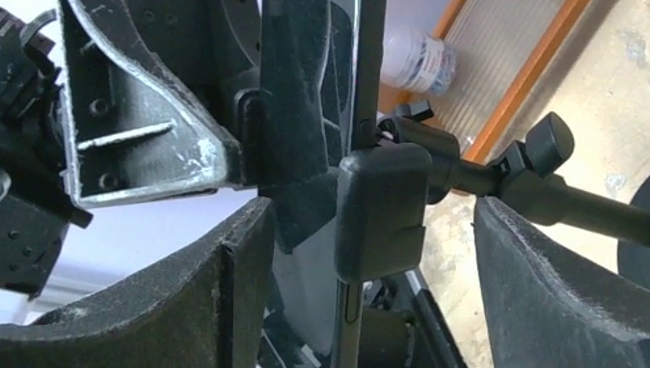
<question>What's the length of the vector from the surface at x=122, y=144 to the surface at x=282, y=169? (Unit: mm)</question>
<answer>74</answer>
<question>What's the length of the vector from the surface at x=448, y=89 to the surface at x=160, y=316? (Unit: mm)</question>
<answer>500</answer>
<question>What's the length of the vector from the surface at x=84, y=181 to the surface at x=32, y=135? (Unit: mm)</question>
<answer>104</answer>
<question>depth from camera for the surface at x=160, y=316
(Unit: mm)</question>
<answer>77</answer>
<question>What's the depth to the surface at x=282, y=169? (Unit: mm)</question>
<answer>184</answer>
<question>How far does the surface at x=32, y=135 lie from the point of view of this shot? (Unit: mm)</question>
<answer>307</answer>
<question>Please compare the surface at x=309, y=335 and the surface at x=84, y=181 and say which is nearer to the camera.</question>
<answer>surface at x=309, y=335</answer>
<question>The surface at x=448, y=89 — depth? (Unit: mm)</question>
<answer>543</answer>
